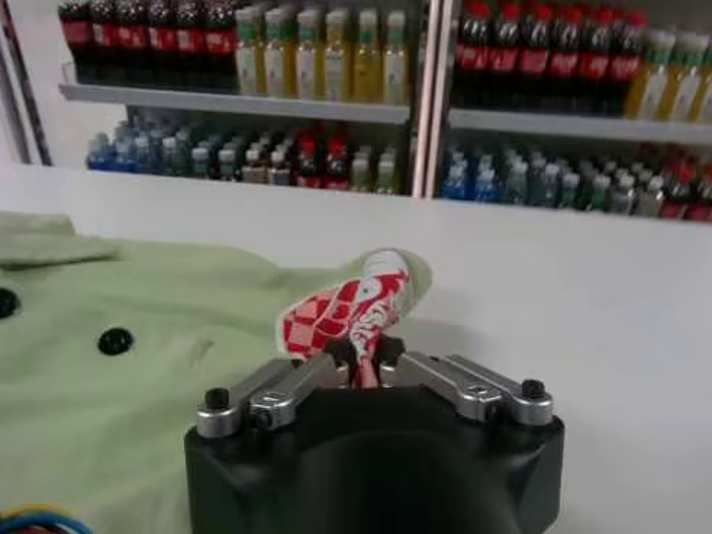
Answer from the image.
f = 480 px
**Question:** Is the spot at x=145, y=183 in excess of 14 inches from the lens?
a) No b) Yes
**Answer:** b

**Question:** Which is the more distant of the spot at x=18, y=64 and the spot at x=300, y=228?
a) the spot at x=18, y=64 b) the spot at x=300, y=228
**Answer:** a

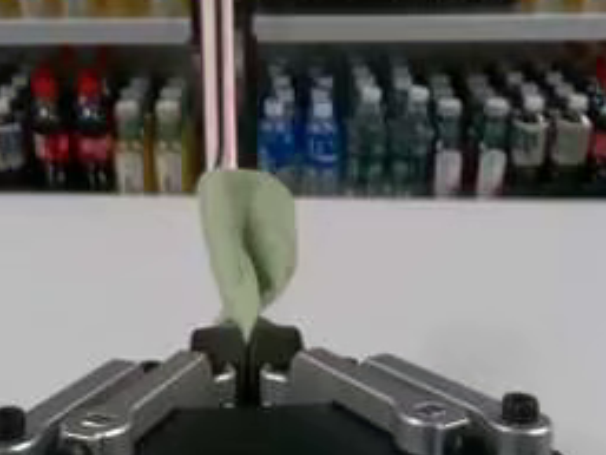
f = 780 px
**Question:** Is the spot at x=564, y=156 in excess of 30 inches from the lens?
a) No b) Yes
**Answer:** b

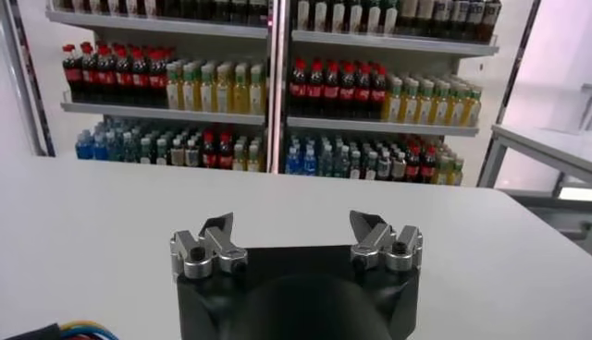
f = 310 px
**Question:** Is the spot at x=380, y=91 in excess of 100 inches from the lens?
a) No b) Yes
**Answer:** a

